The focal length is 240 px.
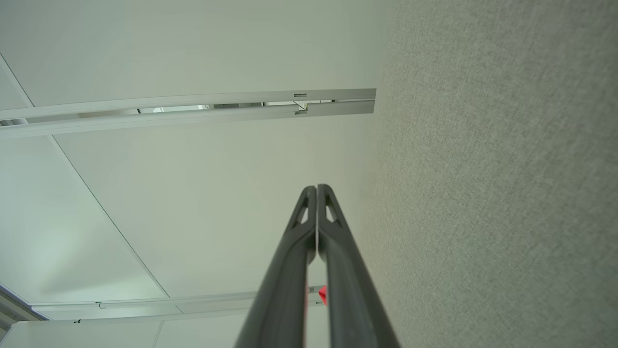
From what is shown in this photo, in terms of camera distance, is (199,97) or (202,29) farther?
(199,97)

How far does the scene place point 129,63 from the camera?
2.030 ft

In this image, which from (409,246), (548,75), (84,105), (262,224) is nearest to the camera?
(548,75)

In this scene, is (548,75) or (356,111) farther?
(356,111)

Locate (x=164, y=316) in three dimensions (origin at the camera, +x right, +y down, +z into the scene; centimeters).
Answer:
(-74.3, 74.1, 119.6)

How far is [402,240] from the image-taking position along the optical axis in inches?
11.37

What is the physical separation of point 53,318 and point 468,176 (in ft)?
6.215

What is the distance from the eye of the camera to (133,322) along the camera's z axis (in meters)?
1.160

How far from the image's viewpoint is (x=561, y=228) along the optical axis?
0.115 meters

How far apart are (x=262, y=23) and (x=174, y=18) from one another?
0.216 meters

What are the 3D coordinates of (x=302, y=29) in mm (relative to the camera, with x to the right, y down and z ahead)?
(-17, -359, 598)

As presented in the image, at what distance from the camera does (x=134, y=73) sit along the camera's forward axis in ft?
2.076

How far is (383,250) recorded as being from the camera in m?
0.354

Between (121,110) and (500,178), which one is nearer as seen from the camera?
(500,178)

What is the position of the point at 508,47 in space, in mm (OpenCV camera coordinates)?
(118, -74, 138)

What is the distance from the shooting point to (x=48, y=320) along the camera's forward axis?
114.1 centimetres

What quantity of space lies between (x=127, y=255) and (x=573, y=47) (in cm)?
130.8

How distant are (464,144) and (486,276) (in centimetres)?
9.5

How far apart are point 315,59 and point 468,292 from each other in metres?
0.615

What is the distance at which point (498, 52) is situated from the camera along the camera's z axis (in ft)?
0.473

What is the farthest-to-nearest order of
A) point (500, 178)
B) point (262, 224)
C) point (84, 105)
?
point (262, 224), point (84, 105), point (500, 178)

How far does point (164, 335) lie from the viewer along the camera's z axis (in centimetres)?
111.0

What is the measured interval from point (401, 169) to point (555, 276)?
17.3cm
